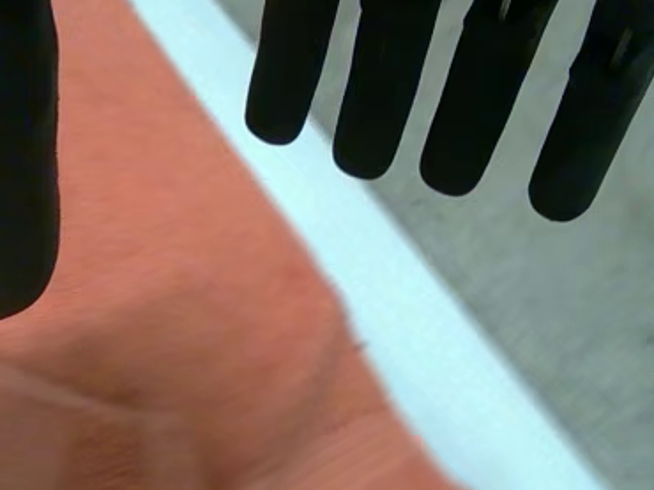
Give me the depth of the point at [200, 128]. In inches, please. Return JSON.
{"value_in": 15.9}
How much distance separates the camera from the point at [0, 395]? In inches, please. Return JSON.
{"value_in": 8.7}
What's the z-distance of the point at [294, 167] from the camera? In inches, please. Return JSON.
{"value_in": 18.8}
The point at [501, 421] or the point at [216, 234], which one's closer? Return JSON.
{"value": "point at [216, 234]"}
